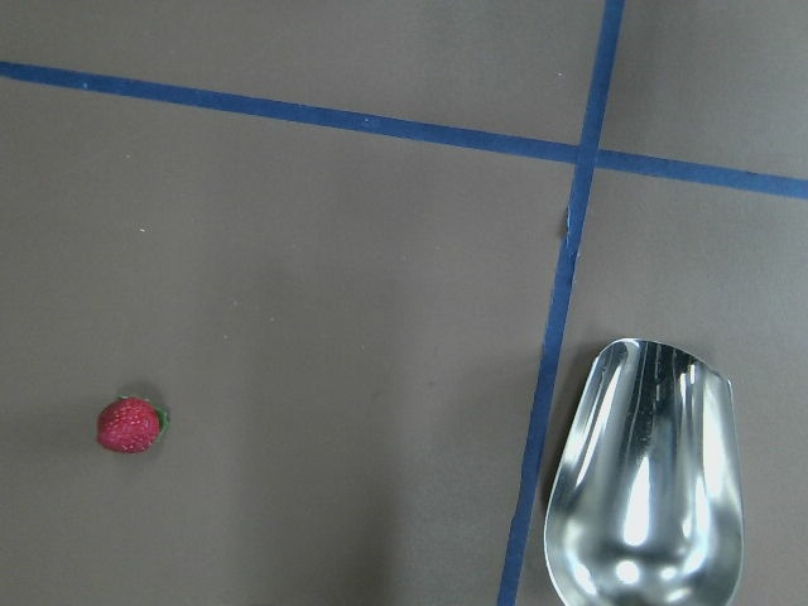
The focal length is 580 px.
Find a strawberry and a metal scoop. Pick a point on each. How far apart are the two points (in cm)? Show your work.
Strawberry: at (130, 423), depth ≈ 31.2 cm
Metal scoop: at (644, 529), depth ≈ 30.3 cm
Offset in the image plane ≈ 27.6 cm
Depth offset = 31.2 − 30.3 = 0.9 cm
Distance = √(offset in the image plane² + depth offset²) = √(27.6² + 0.9²) = 27.6 cm
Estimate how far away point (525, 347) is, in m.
0.32
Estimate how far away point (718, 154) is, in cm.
31.1
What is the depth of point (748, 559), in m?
0.32
